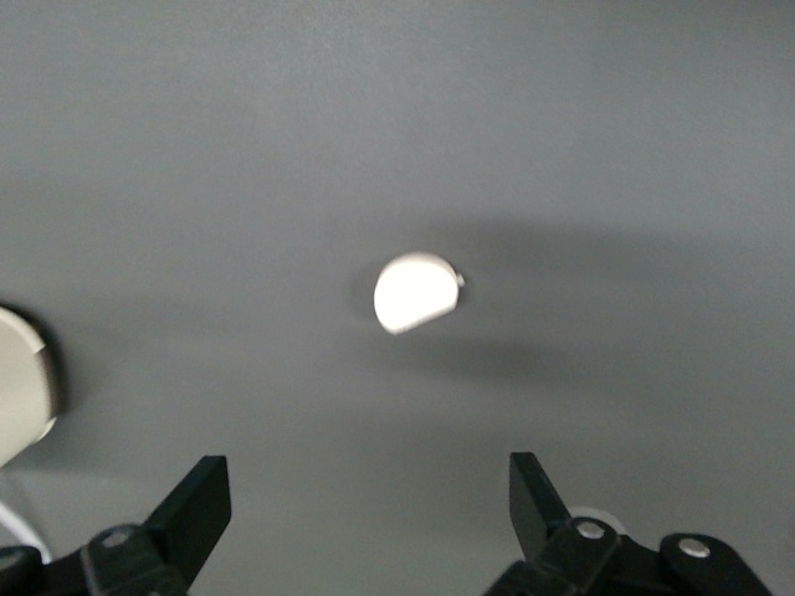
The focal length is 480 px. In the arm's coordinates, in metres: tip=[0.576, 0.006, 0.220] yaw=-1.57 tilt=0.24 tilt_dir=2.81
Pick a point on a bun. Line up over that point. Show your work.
Bun: pixel (415, 293)
Where the gripper would land: (408, 301)
Gap right in the image ≈ 0.005 m
Gap up in the image ≈ 0.005 m
Image right, in the arm's axes = (cos(yaw), sin(yaw)) = (cos(-1.57), sin(-1.57)) = (0.001, -1.000)
Image up, in the arm's axes = (-sin(yaw), cos(yaw)) = (1.000, 0.001)
Move = gap right × image right + gap up × image up = 0.005 × (0.001, -1.000) + 0.005 × (1.000, 0.001) = (0.005, -0.005) m
Goal = tip + move = (0.576, 0.006) + (0.005, -0.005) = (0.581, 0.001) m
Distance to move = √(0.005² + (-0.005)²) = 0.007 m
Lined up before moving (within 0.02 m)? 0.007 < 0.02, so yes
